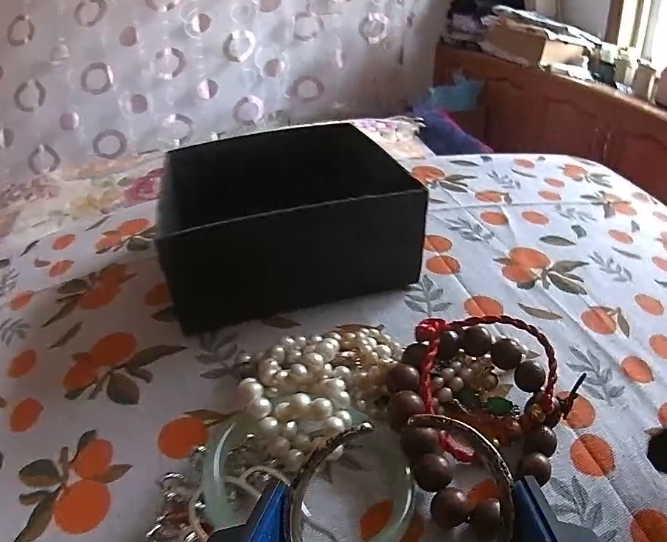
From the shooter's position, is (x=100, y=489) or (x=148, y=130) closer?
(x=100, y=489)

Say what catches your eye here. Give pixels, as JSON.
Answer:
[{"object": "silver bangle", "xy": [401, 527]}]

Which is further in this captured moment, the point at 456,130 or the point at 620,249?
the point at 456,130

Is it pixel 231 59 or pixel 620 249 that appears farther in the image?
pixel 231 59

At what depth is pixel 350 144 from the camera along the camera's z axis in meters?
0.306

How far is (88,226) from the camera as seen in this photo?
33.7cm

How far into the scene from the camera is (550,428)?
0.154 m

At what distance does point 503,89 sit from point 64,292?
191.0 centimetres

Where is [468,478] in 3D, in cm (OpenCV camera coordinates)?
(4.9, 7.5, 14.7)

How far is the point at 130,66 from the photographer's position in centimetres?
173.8

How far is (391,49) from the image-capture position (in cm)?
206.4

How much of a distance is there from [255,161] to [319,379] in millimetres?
184

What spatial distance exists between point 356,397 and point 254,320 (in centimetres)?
7.9

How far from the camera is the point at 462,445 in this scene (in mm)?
157

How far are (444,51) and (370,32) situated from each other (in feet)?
1.286

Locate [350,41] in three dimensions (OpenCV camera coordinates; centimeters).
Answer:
(4.0, -111.5, 199.3)

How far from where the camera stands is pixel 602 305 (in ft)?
0.760

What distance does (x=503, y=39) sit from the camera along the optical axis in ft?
5.603
